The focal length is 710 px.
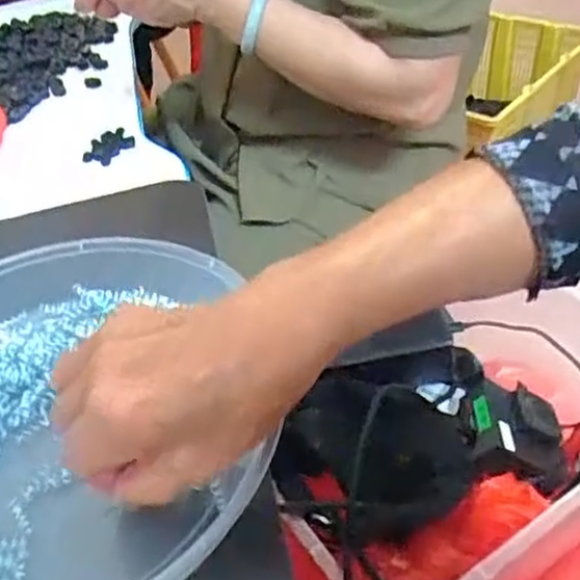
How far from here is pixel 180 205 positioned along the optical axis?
51.5 centimetres

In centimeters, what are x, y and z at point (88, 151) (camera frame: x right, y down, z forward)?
(-22.6, -15.6, 77.7)

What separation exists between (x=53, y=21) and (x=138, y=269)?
0.822 m

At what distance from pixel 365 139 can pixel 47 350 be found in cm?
51.3

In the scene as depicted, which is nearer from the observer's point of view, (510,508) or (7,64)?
(510,508)

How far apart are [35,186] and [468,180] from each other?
1.816ft

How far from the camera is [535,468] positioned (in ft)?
1.936

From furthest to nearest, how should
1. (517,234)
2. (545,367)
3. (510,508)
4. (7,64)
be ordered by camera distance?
1. (7,64)
2. (545,367)
3. (510,508)
4. (517,234)

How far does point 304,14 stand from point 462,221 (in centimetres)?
43.8

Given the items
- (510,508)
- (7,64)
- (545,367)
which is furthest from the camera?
(7,64)

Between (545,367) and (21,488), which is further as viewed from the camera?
(545,367)

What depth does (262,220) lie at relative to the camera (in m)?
0.785

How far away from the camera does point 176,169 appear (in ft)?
2.432

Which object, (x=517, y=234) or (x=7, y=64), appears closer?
(x=517, y=234)

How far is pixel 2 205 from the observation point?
721mm

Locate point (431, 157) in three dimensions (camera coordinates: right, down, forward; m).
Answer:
(0.166, -0.159, 0.846)

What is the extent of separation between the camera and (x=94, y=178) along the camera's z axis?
0.753 meters

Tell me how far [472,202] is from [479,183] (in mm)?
11

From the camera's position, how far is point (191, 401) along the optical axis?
263 millimetres

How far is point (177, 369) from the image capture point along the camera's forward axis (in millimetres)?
269

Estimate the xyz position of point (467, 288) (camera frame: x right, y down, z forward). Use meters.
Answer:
(0.077, -0.001, 0.315)

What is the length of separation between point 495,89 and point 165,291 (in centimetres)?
186.3

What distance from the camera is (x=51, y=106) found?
0.875 metres
